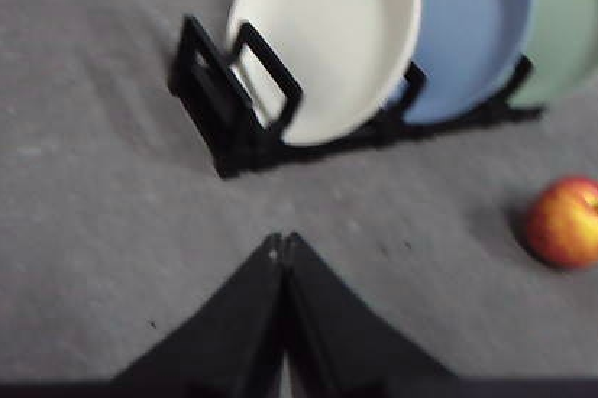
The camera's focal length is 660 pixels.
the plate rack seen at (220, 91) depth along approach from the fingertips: 16 in
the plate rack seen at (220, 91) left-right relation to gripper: left
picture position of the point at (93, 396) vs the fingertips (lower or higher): lower
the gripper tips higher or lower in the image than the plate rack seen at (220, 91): lower
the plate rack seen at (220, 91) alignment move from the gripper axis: left: 2 in, down: 4 in
